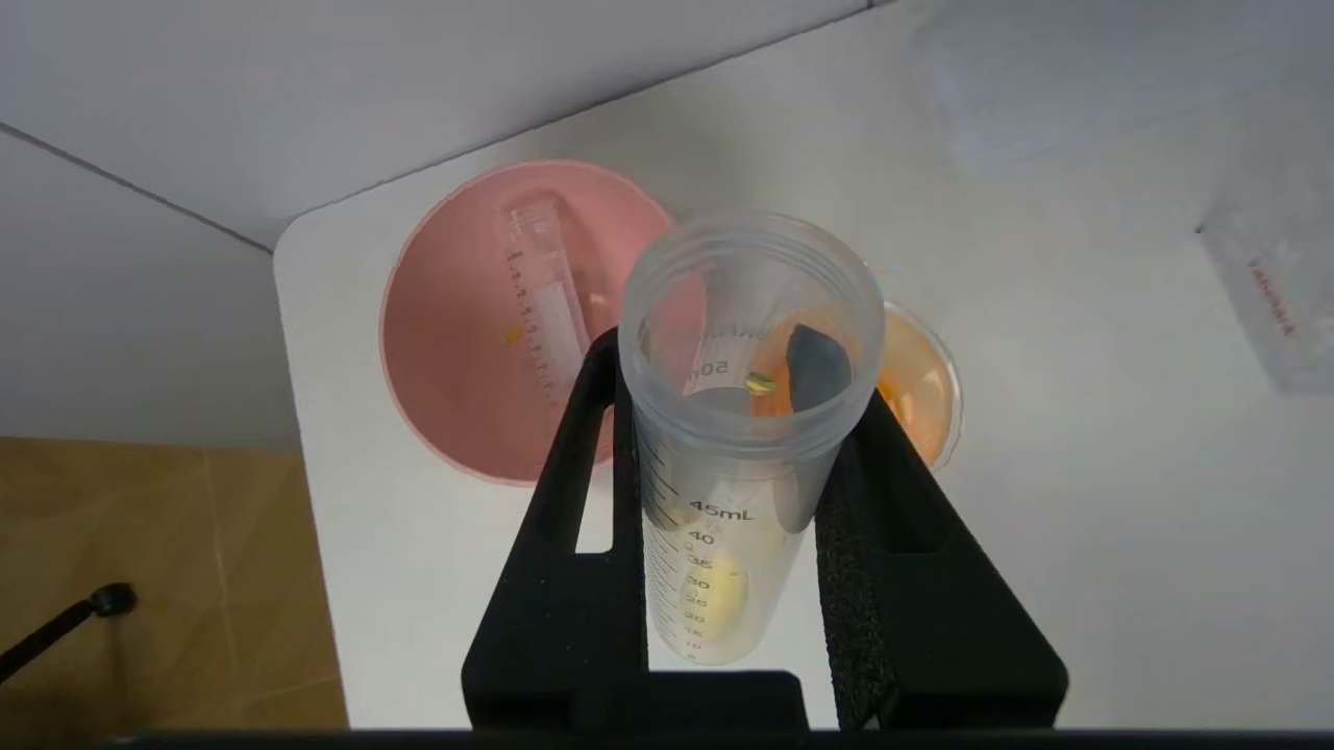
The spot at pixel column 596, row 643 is 28.7 centimeters above the work surface.
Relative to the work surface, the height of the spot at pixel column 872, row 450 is 25.6 centimeters.
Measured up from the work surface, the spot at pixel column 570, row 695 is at 29.1 centimeters.
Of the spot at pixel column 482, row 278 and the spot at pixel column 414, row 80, the spot at pixel column 482, row 278 is lower.
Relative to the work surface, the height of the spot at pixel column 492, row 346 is 1.8 centimeters.
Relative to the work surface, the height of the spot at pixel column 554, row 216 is 4.7 centimeters.
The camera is 35.6 centimeters above the work surface.
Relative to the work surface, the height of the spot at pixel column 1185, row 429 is 0.0 centimeters.
